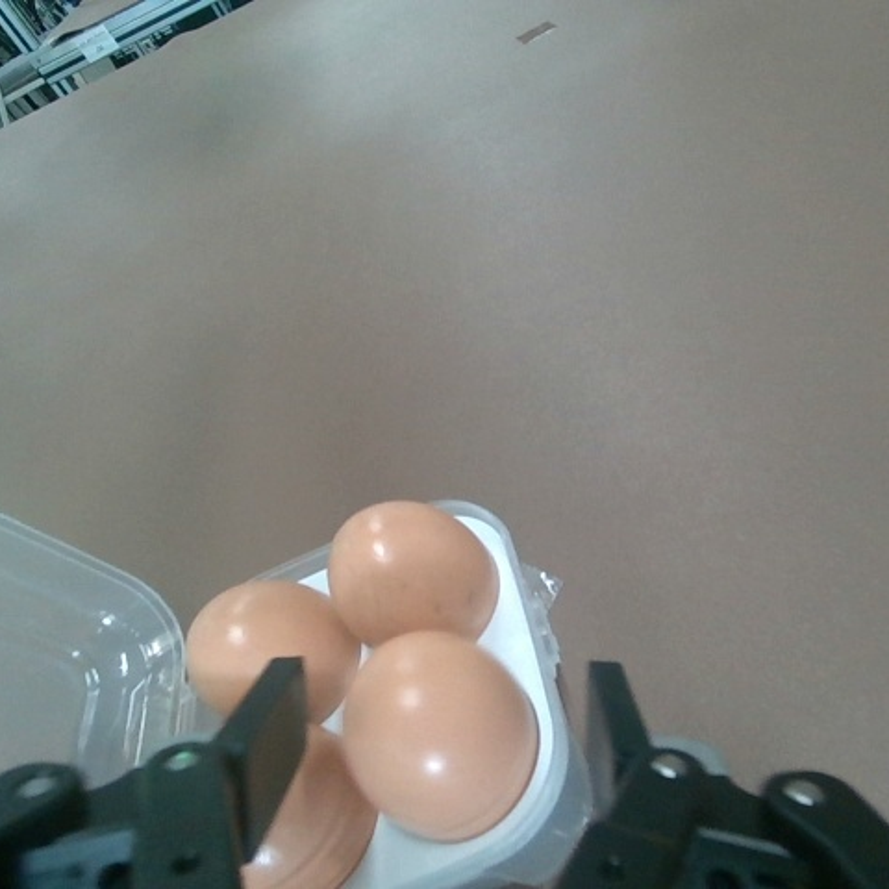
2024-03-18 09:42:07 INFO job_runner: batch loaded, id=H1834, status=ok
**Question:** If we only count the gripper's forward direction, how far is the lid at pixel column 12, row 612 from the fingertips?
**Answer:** 1.5 in

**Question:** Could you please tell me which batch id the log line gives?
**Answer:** H1834

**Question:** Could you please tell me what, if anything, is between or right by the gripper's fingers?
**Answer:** A brown egg

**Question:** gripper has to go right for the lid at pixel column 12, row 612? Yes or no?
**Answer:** No

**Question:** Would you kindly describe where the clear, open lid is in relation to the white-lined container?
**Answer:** The clear lid is next to the container, on its left side.

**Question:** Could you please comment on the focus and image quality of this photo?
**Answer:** The photo is somewhat soft and grainy, though the main objects are still easy to make out.

